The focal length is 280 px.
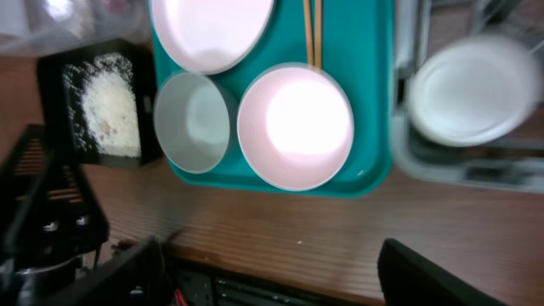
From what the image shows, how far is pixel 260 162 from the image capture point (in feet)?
0.986

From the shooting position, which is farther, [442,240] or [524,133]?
[442,240]

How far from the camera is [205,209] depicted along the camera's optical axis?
408 millimetres

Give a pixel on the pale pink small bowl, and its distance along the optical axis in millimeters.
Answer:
(296, 126), 304 millimeters

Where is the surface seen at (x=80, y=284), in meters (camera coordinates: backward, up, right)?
(-0.062, -0.030, -0.043)

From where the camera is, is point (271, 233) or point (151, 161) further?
point (151, 161)

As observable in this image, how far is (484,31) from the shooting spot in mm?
220

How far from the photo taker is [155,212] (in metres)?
0.465

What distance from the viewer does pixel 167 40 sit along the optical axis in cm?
36.5

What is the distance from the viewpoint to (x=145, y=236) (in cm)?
49.0

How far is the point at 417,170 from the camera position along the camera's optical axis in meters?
0.173

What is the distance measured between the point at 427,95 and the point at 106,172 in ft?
1.771

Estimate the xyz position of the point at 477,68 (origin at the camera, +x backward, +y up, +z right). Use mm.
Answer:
(-144, 44, 110)

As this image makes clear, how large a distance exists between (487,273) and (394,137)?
18.4 cm

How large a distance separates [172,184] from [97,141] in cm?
19.5

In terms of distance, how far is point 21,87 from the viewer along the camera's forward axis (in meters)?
0.630

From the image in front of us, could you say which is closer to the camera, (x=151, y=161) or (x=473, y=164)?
(x=473, y=164)

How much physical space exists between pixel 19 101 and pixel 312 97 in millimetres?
734

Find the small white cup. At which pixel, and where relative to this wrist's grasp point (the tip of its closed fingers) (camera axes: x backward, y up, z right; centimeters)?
[470, 89], offset (-5.3, 6.9, 10.9)
